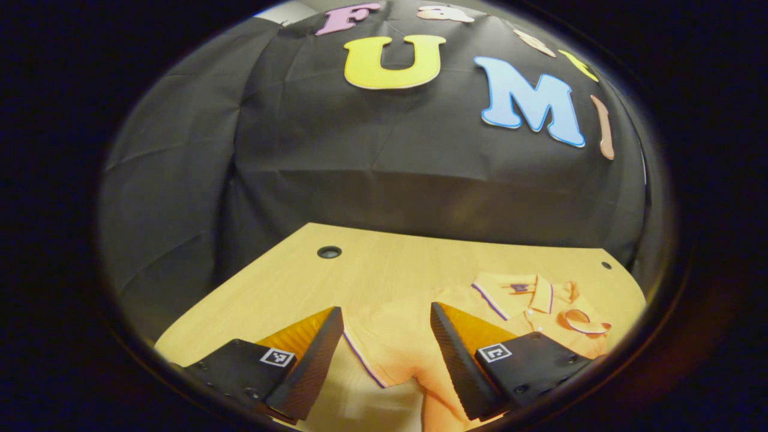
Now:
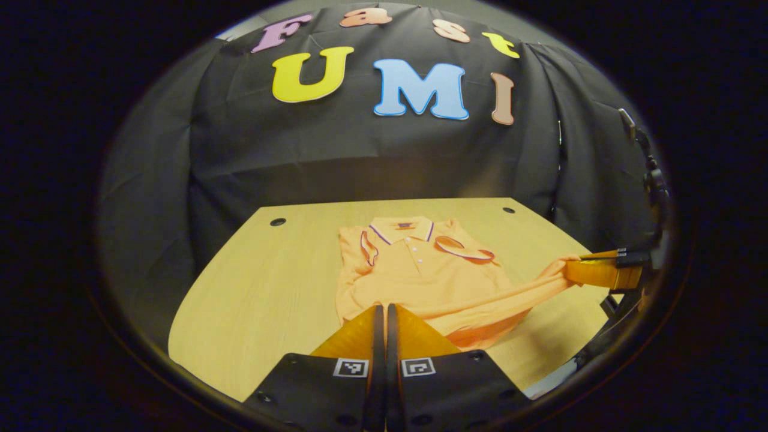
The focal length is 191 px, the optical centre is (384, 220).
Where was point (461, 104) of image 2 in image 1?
[576, 127]
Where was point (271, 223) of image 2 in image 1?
[320, 251]
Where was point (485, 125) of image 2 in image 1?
[595, 158]
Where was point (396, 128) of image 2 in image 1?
[509, 145]
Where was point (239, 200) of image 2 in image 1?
[284, 207]
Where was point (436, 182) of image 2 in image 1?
[545, 225]
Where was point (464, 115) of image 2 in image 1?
[581, 142]
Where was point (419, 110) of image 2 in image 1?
[535, 126]
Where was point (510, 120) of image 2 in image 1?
[612, 154]
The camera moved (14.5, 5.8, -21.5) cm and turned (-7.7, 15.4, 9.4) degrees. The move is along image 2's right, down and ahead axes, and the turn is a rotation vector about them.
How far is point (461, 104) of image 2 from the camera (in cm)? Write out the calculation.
In image 1: (576, 127)
Lens distortion: too large to triangulate
Depth ≈ 62.0 cm
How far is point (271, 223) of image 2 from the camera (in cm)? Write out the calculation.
In image 1: (320, 251)
Lens distortion: too large to triangulate
Depth ≈ 59.7 cm
